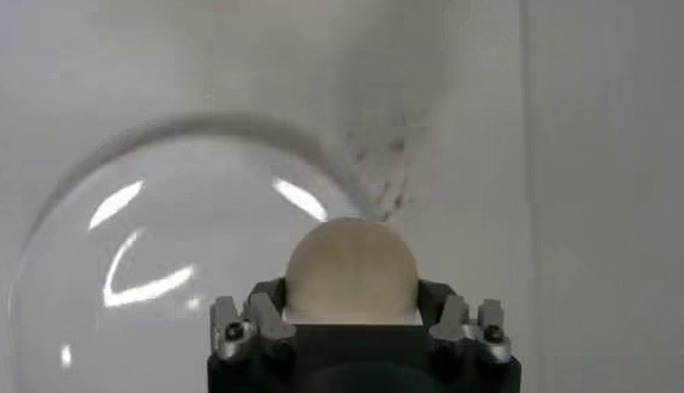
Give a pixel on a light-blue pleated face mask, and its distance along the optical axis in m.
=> Light-blue pleated face mask not visible
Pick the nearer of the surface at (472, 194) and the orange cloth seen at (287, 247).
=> No orange cloth visible
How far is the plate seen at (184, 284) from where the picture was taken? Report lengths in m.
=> 0.338 m
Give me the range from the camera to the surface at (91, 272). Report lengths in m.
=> 0.317 m
